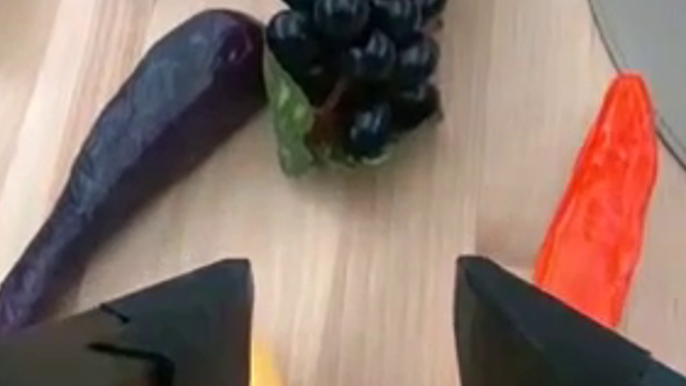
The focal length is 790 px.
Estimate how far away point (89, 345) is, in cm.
6.8
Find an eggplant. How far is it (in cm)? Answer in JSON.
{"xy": [191, 94], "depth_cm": 27.6}
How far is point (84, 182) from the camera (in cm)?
27.7
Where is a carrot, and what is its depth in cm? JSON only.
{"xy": [589, 257], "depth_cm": 23.0}
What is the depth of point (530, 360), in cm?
8.0
